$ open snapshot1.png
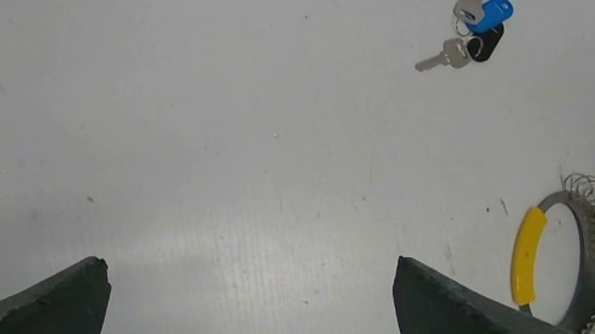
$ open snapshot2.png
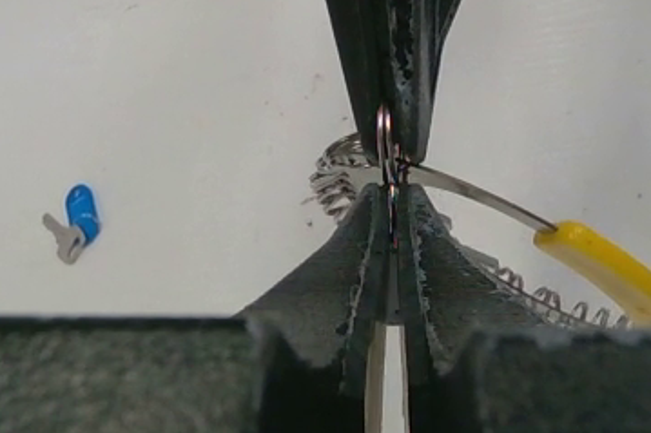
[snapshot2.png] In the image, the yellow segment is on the right.
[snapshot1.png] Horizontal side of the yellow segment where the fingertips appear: left
